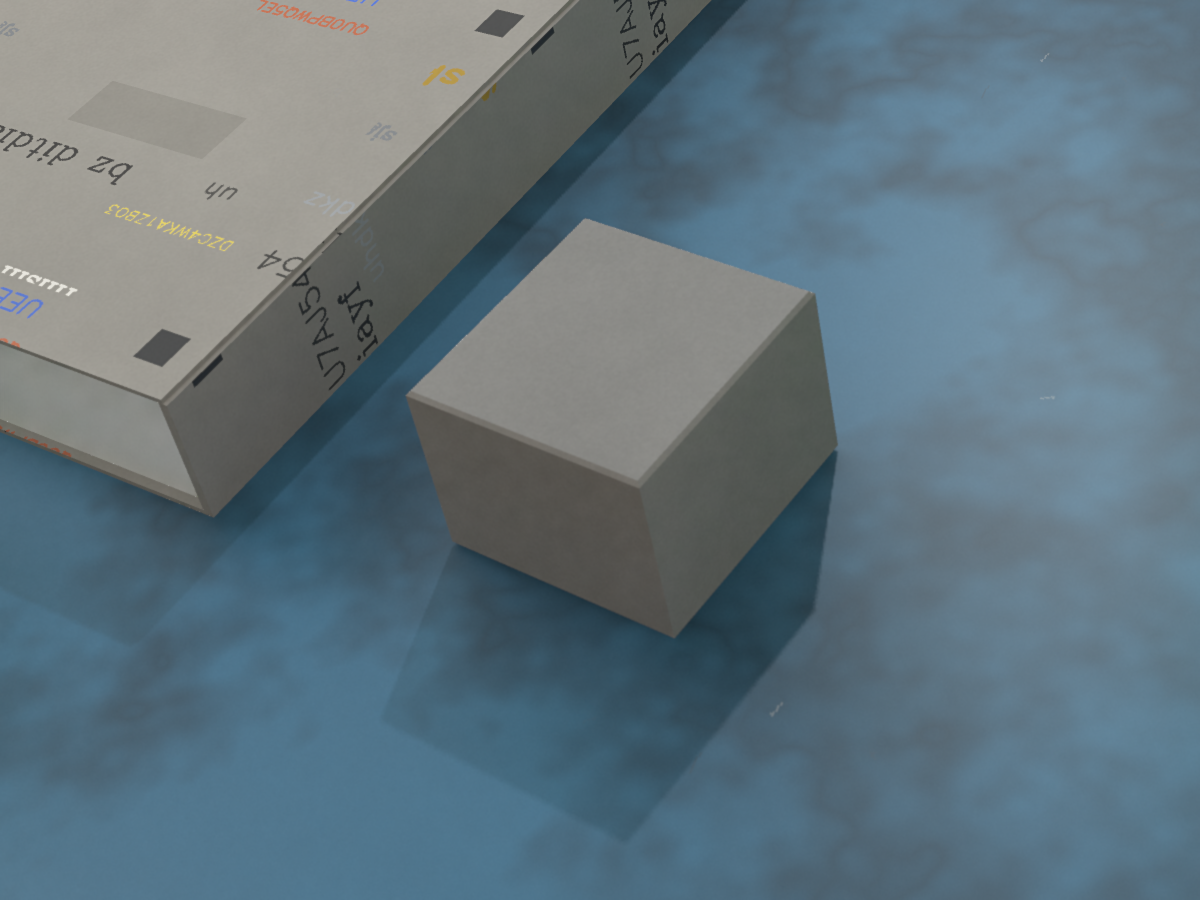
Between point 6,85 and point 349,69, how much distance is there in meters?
0.07

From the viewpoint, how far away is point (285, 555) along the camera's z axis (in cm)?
39.1

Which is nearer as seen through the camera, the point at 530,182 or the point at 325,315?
the point at 325,315

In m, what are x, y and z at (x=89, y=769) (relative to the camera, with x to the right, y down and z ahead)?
(-0.080, 0.050, 0.365)

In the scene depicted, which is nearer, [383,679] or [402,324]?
[383,679]

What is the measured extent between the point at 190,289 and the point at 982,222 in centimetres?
14.2

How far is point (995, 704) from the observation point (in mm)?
342

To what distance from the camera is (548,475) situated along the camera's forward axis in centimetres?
35.2

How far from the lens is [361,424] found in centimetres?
41.2

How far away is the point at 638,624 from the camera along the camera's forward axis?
0.37 meters

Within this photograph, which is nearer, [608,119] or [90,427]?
[90,427]

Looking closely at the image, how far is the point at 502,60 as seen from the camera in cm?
43.6

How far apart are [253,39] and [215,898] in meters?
0.19

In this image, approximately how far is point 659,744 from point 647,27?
17.8cm

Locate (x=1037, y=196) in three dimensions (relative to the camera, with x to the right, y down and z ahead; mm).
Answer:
(79, -46, 424)

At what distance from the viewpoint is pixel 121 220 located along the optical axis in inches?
16.58

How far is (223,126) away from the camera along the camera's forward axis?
437 mm

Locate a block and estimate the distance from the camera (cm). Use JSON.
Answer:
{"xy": [628, 422], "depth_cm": 34.9}
